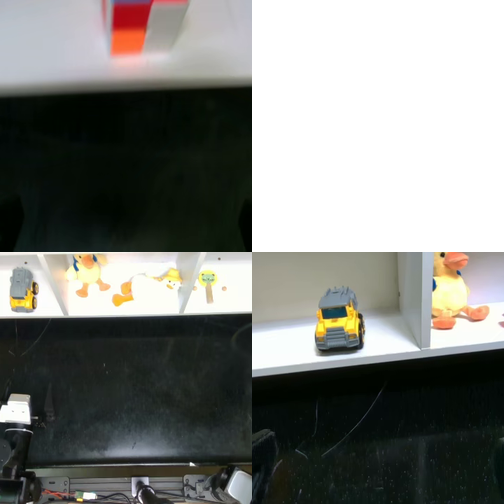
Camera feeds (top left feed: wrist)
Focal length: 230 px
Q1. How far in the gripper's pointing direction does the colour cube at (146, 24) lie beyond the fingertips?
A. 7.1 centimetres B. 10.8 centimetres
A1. B.

